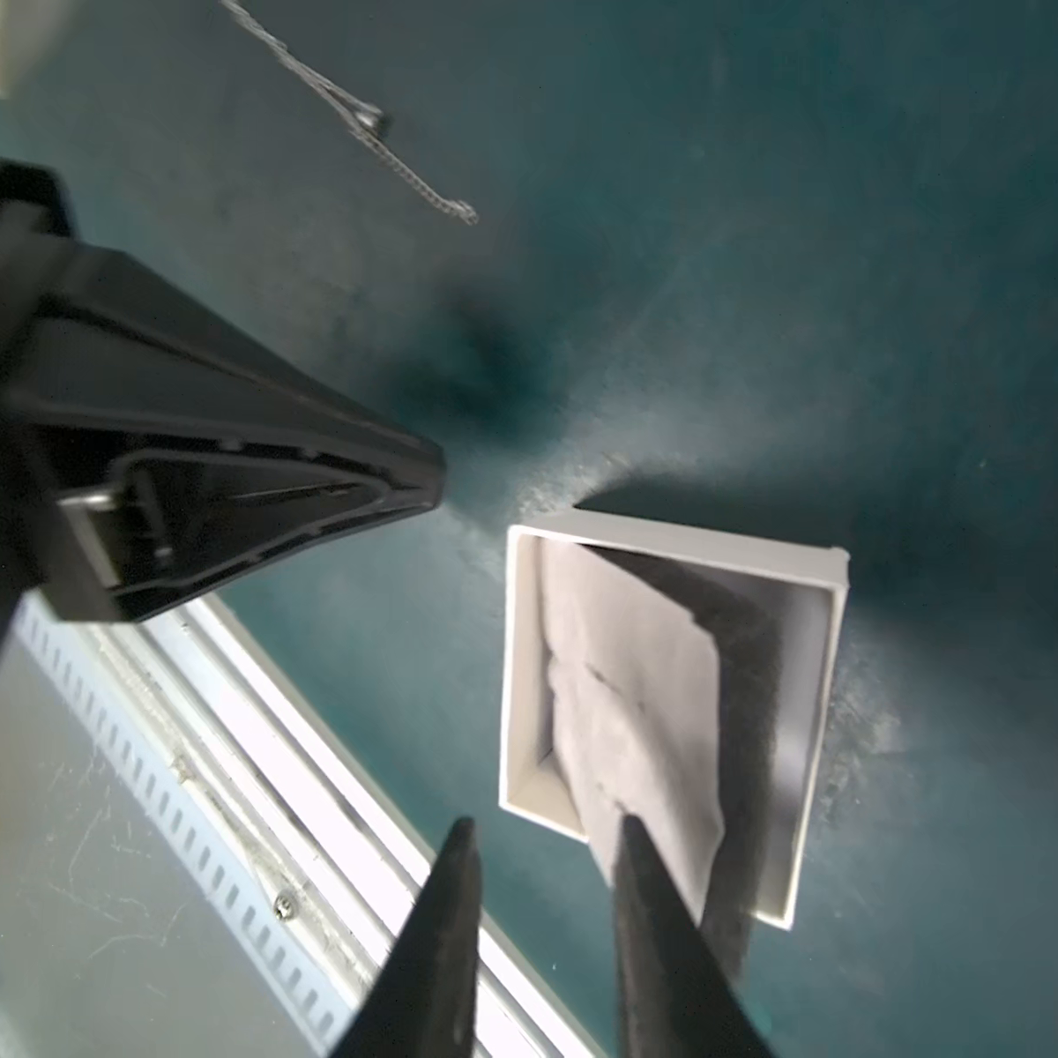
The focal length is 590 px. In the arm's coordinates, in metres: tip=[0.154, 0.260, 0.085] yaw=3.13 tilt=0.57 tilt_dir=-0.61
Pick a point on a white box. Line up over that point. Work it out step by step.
White box: at (538, 765)
Where the gripper would land: (607, 761)
Error right in the picture ≈ -0.031 m
Error up in the picture ≈ -0.023 m
Picture right, in the arm's axes = (cos(yaw), sin(yaw)) = (cos(3.13), sin(3.13)) = (-1.000, 0.012)
Picture up, in the arm's axes = (-sin(yaw), cos(yaw)) = (-0.012, -1.000)
Move = error right · picture right + error up · picture up = -0.031 · (-1.000, 0.012) + (-0.023) · (-0.012, -1.000) = (0.031, 0.023) m
Goal = tip + move = (0.154, 0.260) + (0.031, 0.023) = (0.185, 0.283) m
Distance to move = √(0.031² + 0.023²) = 0.039 m
Already lined up (within 0.02 m)? 0.039 ≥ 0.02, so no
